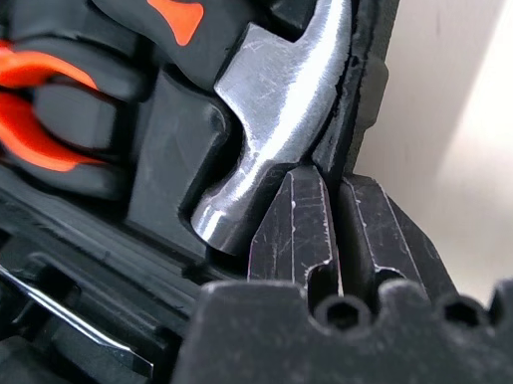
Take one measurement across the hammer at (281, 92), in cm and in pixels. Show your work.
Physical size ≈ 3.0 cm
Opposite edges: (230, 63), (326, 117)
Apparent size = √((326 − 230)² + (117 − 63)²) = 110 px
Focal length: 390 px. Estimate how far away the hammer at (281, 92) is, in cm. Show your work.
Distance from the camera = focal length × physical size / apparent size = 390 × 3.0 / 110 = 10.6 cm
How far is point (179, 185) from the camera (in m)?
0.115
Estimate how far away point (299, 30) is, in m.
0.102
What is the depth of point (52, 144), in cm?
13.0
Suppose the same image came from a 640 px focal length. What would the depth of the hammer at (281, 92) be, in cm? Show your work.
Distance from the camera = focal length × physical size / apparent size = 640 × 3.0 / 110 = 17.5 cm
